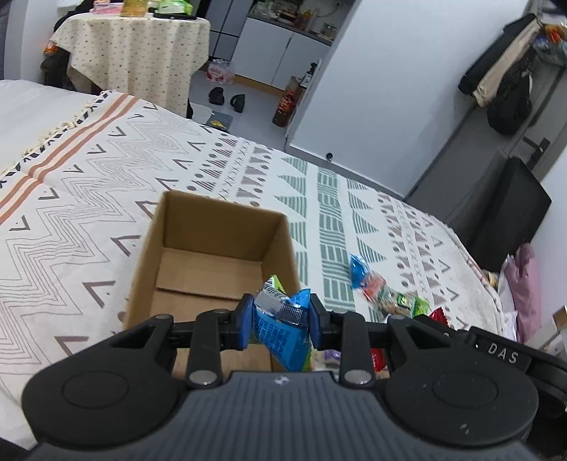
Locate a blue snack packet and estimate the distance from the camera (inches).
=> (x=284, y=332), 5.0 inches
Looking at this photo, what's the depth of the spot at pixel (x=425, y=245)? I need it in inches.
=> 23.6 inches
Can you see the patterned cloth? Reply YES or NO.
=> YES
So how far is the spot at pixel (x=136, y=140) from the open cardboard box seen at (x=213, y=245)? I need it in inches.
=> 13.8 inches
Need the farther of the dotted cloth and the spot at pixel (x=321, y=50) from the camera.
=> the spot at pixel (x=321, y=50)
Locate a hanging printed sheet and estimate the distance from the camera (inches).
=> no hanging printed sheet in this image
